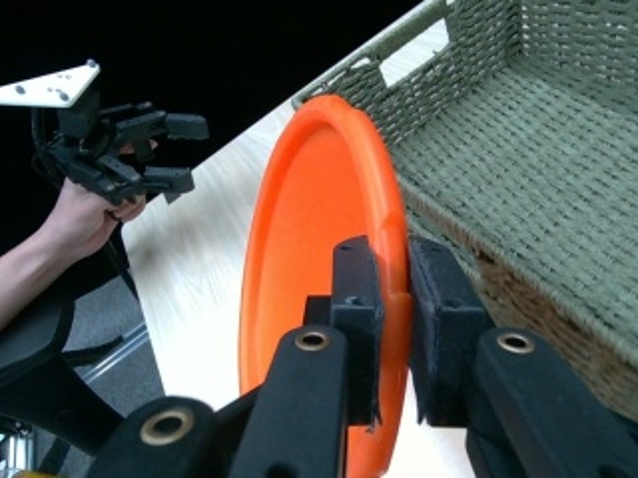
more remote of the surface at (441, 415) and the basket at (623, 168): basket at (623, 168)
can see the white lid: No.
